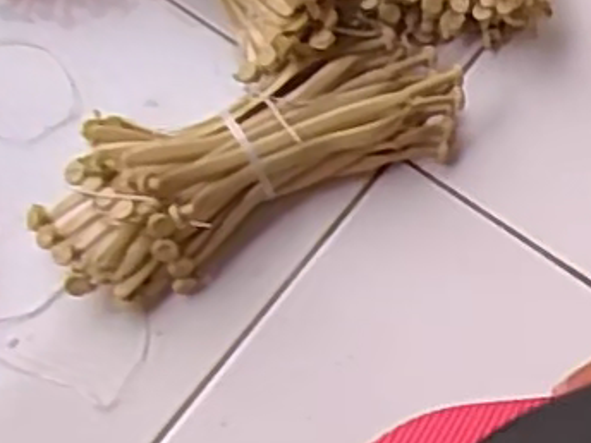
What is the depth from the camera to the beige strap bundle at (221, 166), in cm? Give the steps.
Edges: (29, 228), (460, 120)
True size across the view ≈ 25.4 cm
Apparent size = √((460 − 29)² + (228 − 120)²) = 444 px
Focal length ≈ 980 px
Distance = focal length × true size / apparent size = 980 × 25.4 / 444 = 56.1 cm
